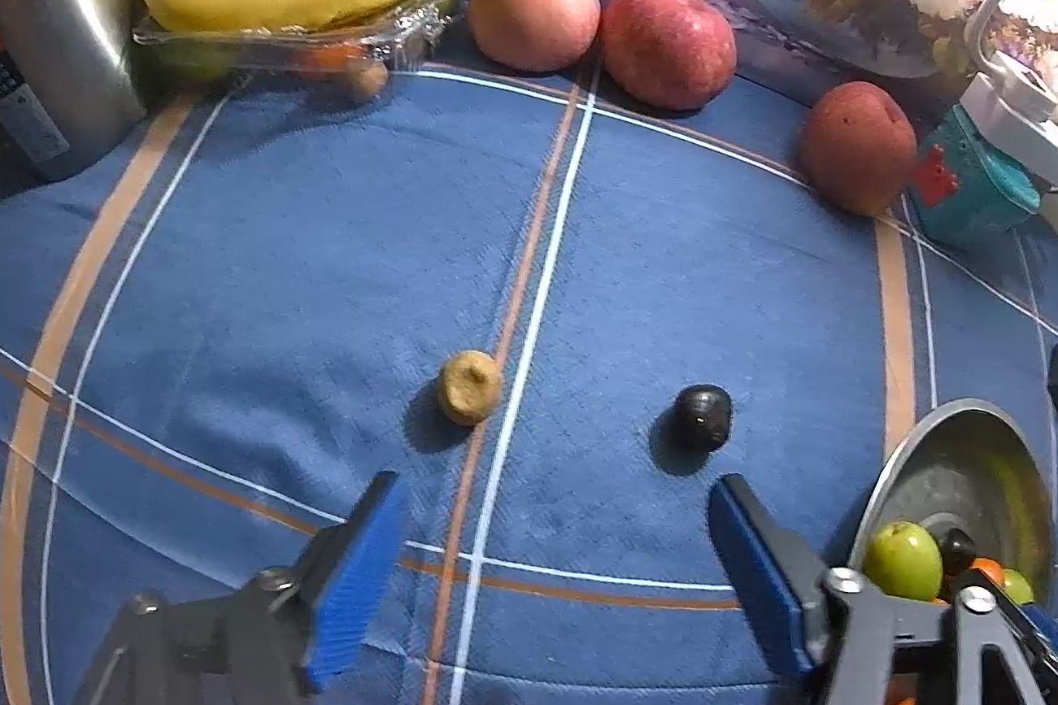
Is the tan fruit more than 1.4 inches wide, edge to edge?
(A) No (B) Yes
A
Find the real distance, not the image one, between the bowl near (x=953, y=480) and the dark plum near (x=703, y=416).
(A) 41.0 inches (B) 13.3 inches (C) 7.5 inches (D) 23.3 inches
C
